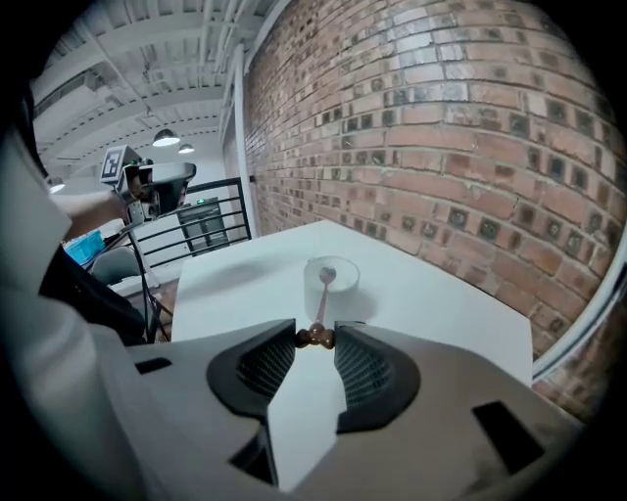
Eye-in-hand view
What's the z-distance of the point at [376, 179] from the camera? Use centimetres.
43 cm

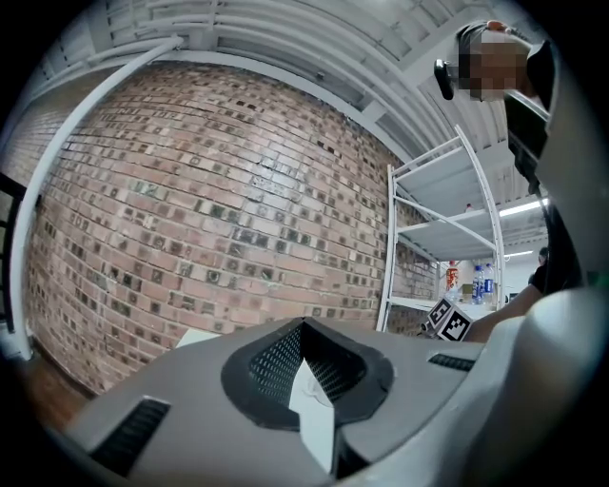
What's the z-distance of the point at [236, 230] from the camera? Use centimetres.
53 cm

